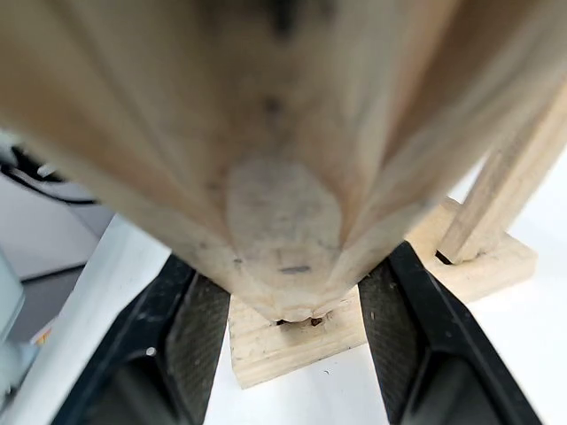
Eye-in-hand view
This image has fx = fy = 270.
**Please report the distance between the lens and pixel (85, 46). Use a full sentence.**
The distance between the lens and pixel (85, 46) is 1.3 in.

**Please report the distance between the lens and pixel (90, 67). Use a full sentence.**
The distance between the lens and pixel (90, 67) is 1.3 in.

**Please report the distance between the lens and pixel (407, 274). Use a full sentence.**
The distance between the lens and pixel (407, 274) is 2.5 in.

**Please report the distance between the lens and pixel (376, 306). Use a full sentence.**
The distance between the lens and pixel (376, 306) is 2.9 in.

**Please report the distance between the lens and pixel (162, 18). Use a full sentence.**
The distance between the lens and pixel (162, 18) is 1.2 in.

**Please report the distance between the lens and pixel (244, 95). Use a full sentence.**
The distance between the lens and pixel (244, 95) is 1.4 in.

